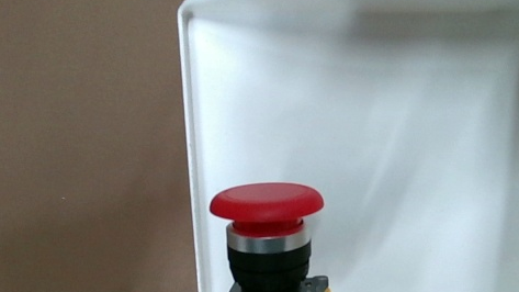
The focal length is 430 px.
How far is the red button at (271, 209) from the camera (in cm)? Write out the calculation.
Actual size ≈ 3.9 cm
Edges: (210, 209), (319, 209)
Apparent size = 319 - 210 = 109 px
Distance from the camera = focal length · actual size / apparent size = 430 · 3.9 / 109 = 15.4 cm
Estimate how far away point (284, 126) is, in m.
0.192
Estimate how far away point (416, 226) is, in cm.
20.8
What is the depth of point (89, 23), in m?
0.317
